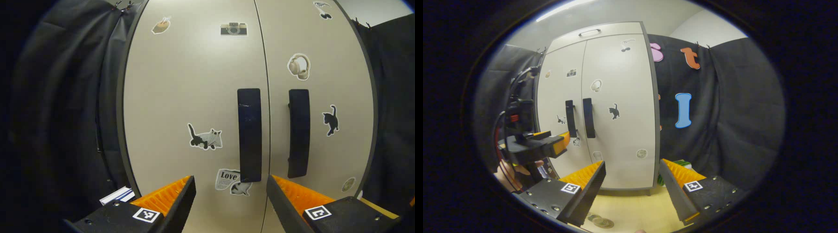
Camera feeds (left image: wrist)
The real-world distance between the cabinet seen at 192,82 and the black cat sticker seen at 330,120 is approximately 223 mm.
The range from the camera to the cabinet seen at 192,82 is 210 mm.
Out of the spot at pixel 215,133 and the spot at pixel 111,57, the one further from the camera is the spot at pixel 111,57.
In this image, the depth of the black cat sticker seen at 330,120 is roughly 172 mm.
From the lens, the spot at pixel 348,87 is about 166 mm away.
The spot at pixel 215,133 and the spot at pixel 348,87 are 247 mm apart.
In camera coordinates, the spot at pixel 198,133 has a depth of 208 mm.
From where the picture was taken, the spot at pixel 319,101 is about 177 mm away.
